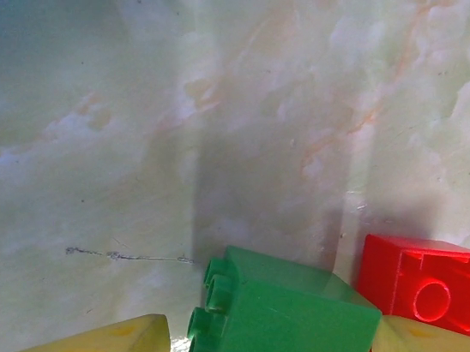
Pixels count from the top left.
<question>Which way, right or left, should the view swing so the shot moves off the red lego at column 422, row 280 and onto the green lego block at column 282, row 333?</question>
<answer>left</answer>
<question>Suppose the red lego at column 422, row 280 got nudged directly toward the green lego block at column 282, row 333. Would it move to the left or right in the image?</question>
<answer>left</answer>
